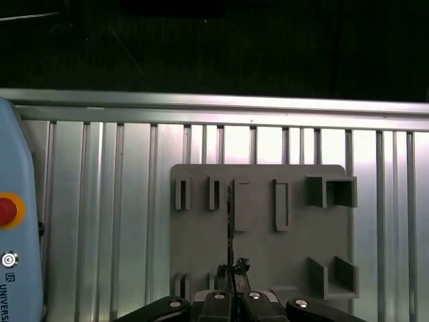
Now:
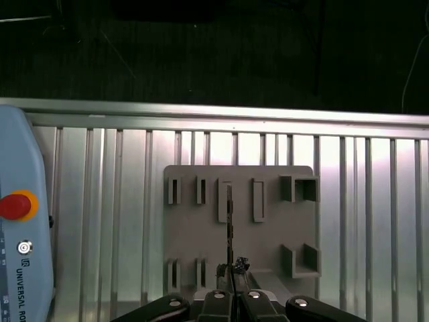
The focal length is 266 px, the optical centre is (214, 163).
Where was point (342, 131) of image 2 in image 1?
[379, 124]
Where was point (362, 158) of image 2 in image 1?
[404, 156]
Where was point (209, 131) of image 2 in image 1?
[223, 125]
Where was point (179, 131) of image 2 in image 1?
[189, 125]
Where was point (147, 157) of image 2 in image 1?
[152, 155]
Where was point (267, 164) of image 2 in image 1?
[290, 162]
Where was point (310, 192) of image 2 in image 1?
[343, 196]
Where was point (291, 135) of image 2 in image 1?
[318, 129]
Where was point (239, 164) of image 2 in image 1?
[258, 162]
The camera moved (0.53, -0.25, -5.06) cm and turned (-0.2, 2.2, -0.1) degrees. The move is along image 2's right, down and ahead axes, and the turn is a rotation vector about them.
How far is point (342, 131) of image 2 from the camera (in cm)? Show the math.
Same point in image 1: (379, 124)
Lens distortion: small
Corrected for the turn = (379, 124) rotated by (0.2, -2.2, 0.1) degrees = (365, 124)
Disparity in x = 365 − 342 = 23 px
Pixels from centre = 365 − 214 = 151 px
Depth = (focal length × move right − pixels from centre × move ahead) ÷ disparity = (266 × 0.53 − 151 × (-5.06)) ÷ 23 = (140.98 − (-764.06)) ÷ 23 = 905.04 ÷ 23 = 39.3 cm
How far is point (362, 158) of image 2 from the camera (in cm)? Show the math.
Same point in image 1: (404, 156)
Lens distortion: small
Corrected for the turn = (404, 156) rotated by (0.2, -2.2, 0.1) degrees = (389, 156)
Disparity in x = 389 − 362 = 27 px
Pixels from centre = 389 − 214 = 175 px
Depth = (focal length × move right − pixels from centre × move ahead) ÷ disparity = (266 × 0.53 − 175 × (-5.06)) ÷ 27 = (140.98 − (-885.5)) ÷ 27 = 1026.48 ÷ 27 = 38.0 cm
